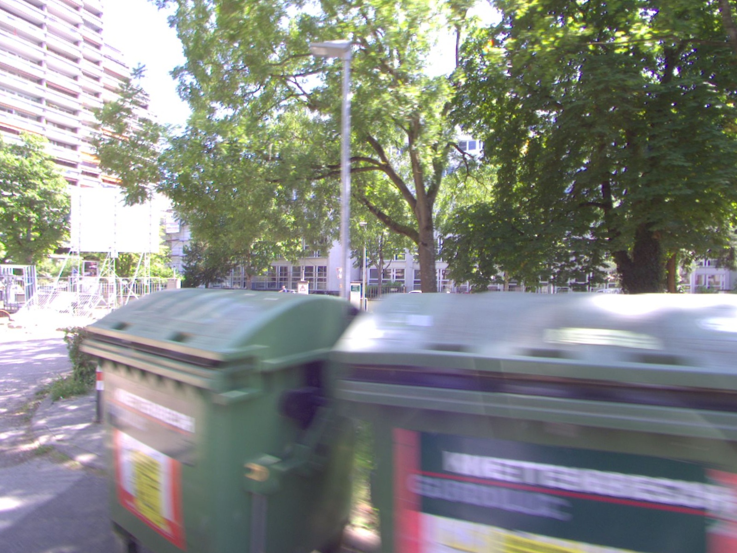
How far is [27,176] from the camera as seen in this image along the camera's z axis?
2923 cm

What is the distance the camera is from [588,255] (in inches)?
565

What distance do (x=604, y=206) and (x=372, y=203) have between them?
797 cm

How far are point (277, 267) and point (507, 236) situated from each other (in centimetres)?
4331

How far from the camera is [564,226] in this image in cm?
1452

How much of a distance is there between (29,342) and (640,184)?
17.5 meters

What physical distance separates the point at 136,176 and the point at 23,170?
28.2 m

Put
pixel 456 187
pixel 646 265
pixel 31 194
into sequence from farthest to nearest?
1. pixel 31 194
2. pixel 456 187
3. pixel 646 265

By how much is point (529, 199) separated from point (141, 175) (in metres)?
13.0

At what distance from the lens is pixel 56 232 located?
29.1 m

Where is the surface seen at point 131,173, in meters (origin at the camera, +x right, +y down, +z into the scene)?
(-4.59, -1.92, 8.71)

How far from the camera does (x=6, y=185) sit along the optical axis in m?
29.3

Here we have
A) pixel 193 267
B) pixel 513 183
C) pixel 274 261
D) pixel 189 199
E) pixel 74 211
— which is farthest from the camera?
pixel 274 261

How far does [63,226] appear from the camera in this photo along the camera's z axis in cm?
3011

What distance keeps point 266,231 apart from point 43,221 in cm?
2024

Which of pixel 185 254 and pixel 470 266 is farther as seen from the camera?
pixel 185 254

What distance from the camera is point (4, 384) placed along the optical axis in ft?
23.1

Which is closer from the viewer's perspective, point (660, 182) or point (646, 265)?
point (660, 182)

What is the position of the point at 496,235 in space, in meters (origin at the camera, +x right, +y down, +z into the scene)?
(4.24, -1.31, 15.18)

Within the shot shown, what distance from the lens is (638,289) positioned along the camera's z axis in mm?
14796

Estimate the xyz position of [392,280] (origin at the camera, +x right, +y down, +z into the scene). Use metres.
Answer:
(3.00, 0.50, 57.51)

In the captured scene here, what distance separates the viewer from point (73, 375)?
25.5ft

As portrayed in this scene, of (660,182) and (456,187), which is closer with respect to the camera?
(660,182)
